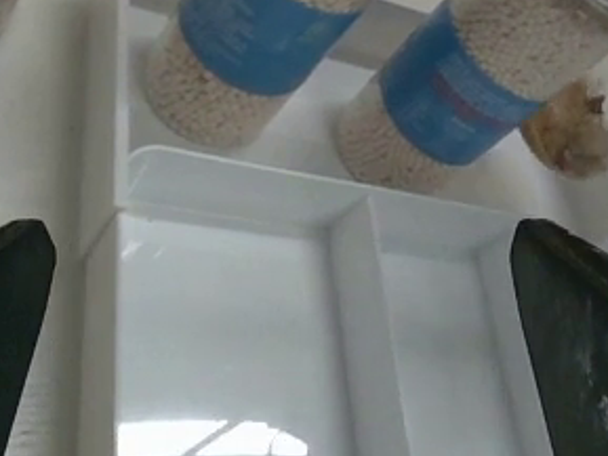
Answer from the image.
Question: What depth would a depth sensor at the camera report for the point at (5,280)?
Answer: The point at (5,280) has a depth from the camera of 133 millimeters.

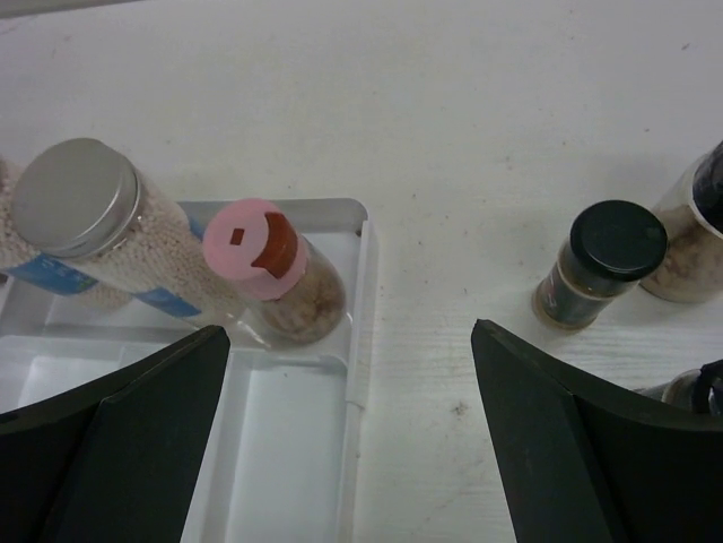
Question: What depth would a depth sensor at the camera report for the point at (264,396)?
Answer: The point at (264,396) has a depth from the camera of 302 millimeters.

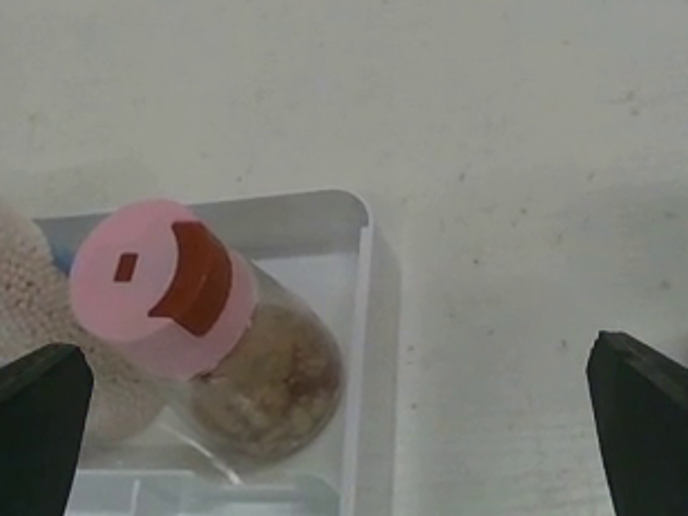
Question: What depth would a depth sensor at the camera report for the point at (584,164)?
Answer: The point at (584,164) has a depth from the camera of 356 millimeters.

